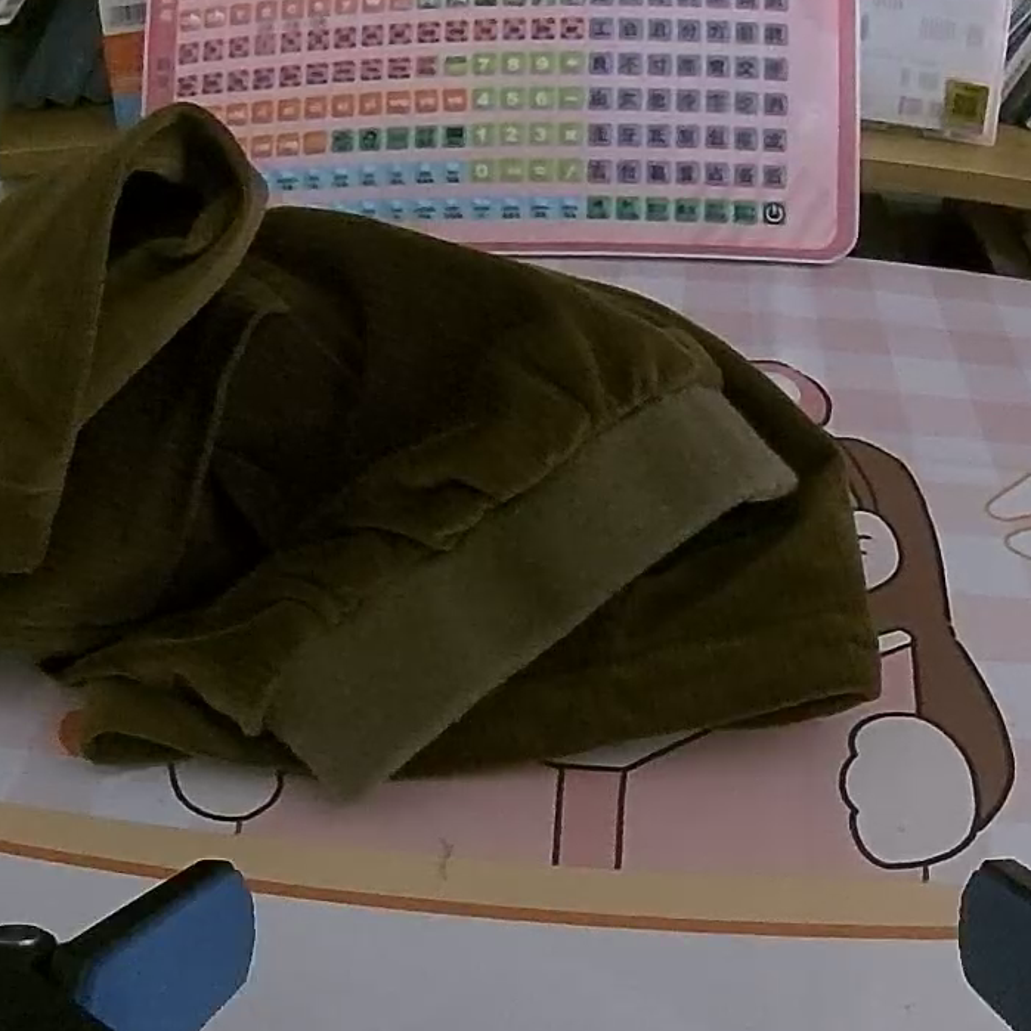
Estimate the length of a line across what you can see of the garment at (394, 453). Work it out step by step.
Actual size ≈ 12.8 cm
Edges: (260, 766), (480, 253)
Size in pixels = √((480 - 260)² + (766 - 253)²) = 558 px
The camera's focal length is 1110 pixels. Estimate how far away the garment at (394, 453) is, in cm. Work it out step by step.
Distance from the camera = focal length × actual size / size in pixels = 1110 × 12.8 / 558 = 25.5 cm
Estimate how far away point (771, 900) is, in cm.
22.5
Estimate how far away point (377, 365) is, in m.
0.241
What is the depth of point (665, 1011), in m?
0.207
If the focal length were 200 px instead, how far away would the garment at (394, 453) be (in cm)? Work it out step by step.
Distance from the camera = focal length × actual size / size in pixels = 200 × 12.8 / 558 = 4.6 cm
